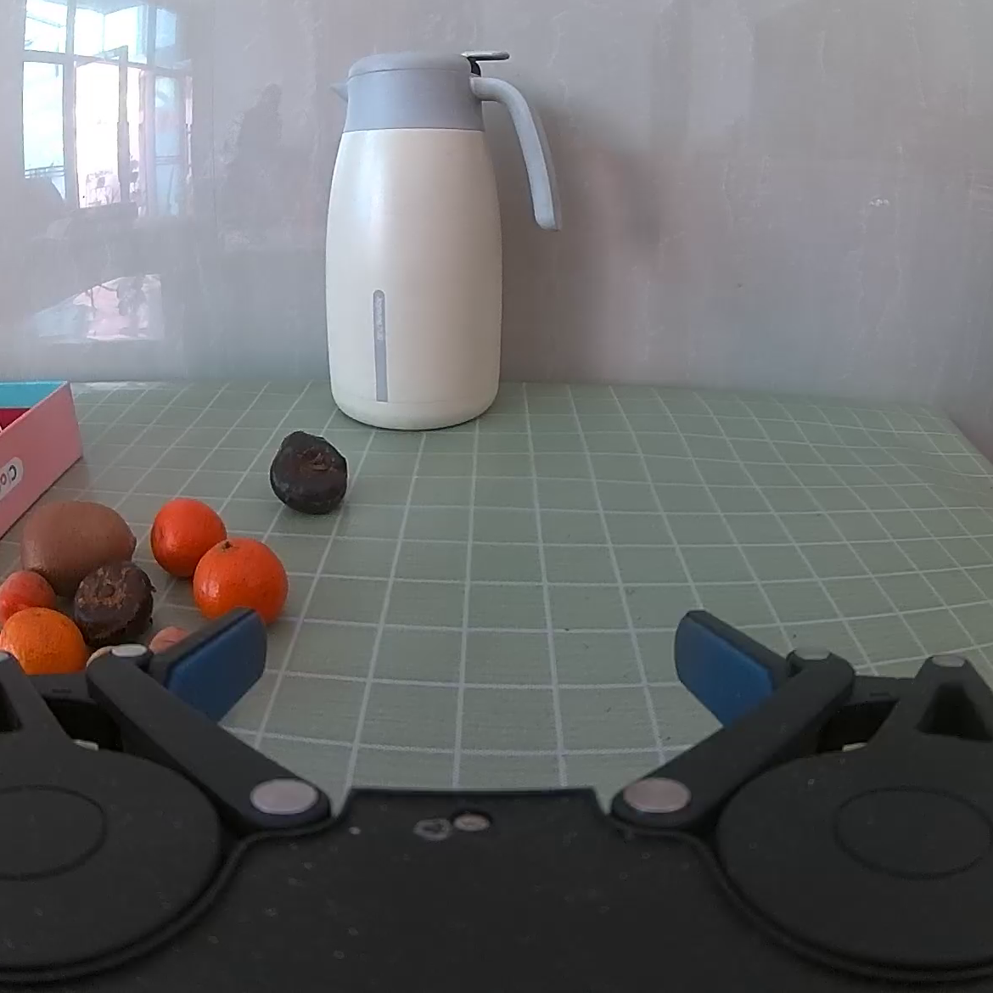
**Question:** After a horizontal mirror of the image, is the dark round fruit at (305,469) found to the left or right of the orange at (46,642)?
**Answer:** left

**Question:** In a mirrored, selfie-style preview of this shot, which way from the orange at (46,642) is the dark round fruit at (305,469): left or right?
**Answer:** left

